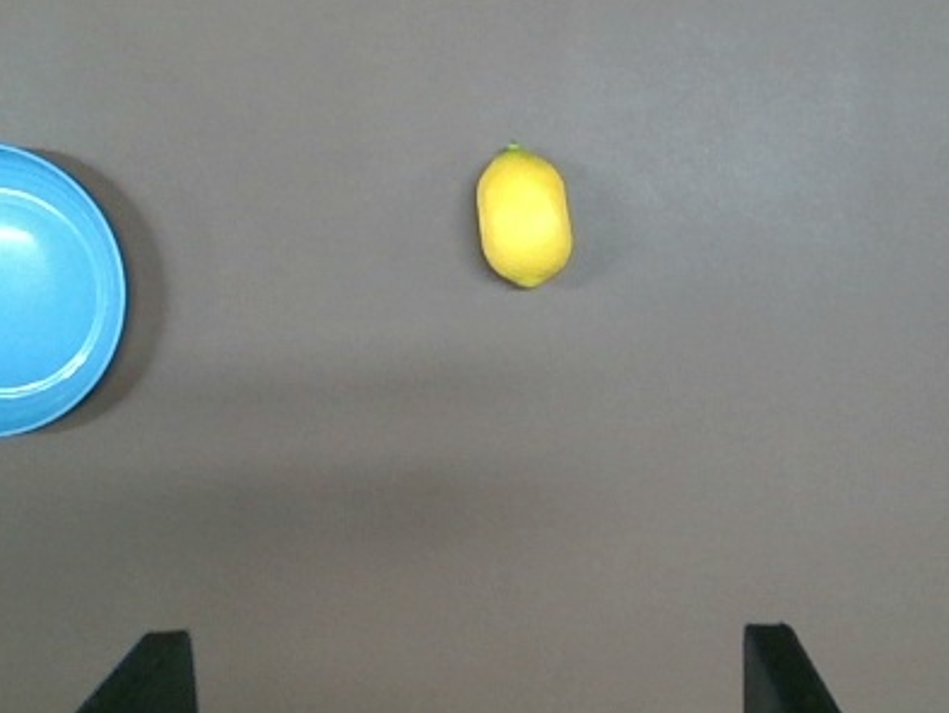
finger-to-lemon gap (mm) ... 421
